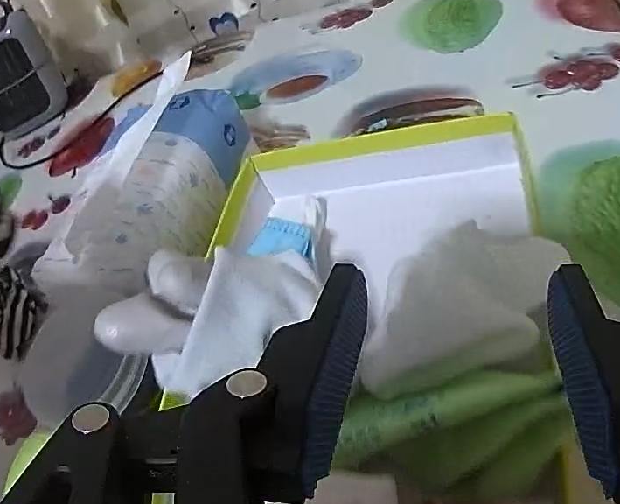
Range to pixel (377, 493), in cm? 14.0 centimetres
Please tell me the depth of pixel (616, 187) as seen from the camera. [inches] 9.0 inches
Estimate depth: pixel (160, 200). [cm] 25.2 centimetres
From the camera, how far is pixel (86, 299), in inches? 9.2 inches
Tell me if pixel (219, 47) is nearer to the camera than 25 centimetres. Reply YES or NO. NO
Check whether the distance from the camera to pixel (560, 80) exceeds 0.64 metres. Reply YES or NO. NO
